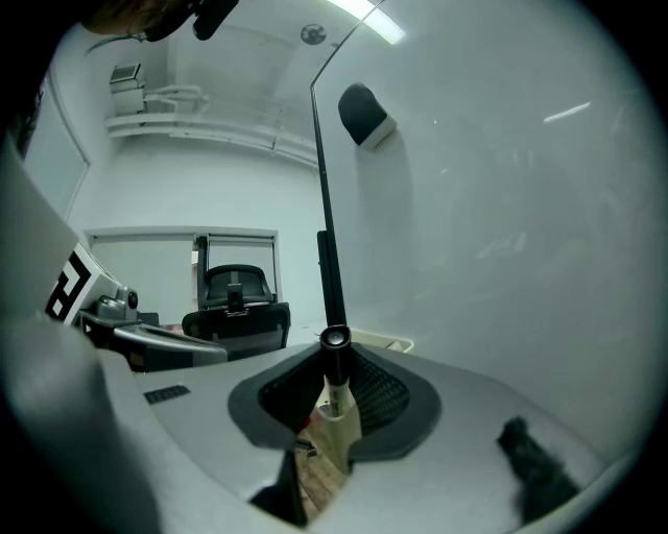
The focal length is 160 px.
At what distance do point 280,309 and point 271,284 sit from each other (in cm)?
104.1

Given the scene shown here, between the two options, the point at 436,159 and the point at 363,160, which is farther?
the point at 363,160

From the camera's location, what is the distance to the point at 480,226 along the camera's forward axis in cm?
9.1

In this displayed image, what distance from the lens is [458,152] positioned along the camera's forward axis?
0.094 metres

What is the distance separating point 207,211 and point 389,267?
73.02 inches

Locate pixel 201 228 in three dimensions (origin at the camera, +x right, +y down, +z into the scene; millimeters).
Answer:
(-1332, -379, 1259)

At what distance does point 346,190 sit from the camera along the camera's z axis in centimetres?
22.2

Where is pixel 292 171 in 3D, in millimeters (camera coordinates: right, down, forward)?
(-606, -1318, 1935)

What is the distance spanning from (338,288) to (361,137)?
0.209 meters

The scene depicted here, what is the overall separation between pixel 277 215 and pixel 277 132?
3.280 ft

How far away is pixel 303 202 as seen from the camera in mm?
1949

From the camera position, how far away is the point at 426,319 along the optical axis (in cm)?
13.0

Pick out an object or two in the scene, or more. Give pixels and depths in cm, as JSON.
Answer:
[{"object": "whiteboard marker", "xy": [335, 381], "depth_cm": 9.5}]

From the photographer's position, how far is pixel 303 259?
1.803m

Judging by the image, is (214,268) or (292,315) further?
(292,315)

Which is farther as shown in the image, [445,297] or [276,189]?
[276,189]

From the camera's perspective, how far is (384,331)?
17.2 centimetres

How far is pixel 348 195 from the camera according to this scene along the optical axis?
21.9 centimetres
